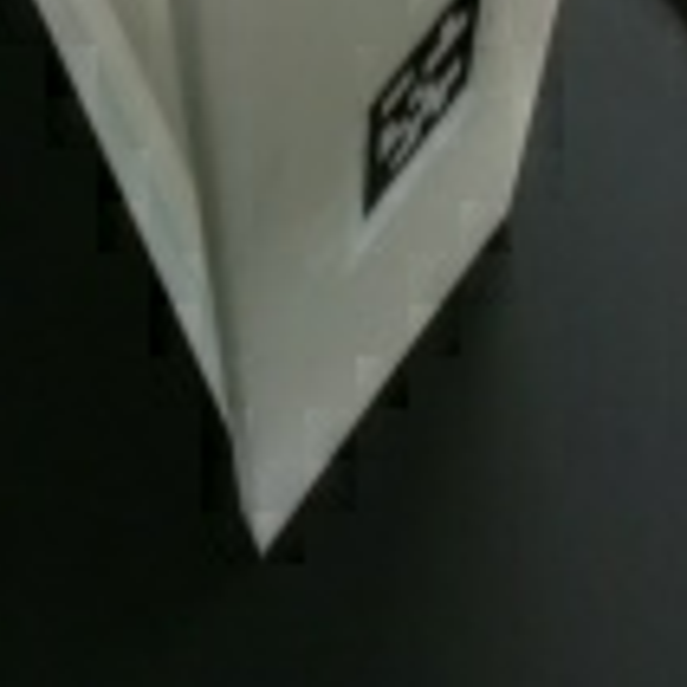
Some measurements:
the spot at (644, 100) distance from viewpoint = 20.6 cm
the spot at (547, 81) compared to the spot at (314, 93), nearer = the spot at (314, 93)
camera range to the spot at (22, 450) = 19.0 cm
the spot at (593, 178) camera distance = 20.2 cm
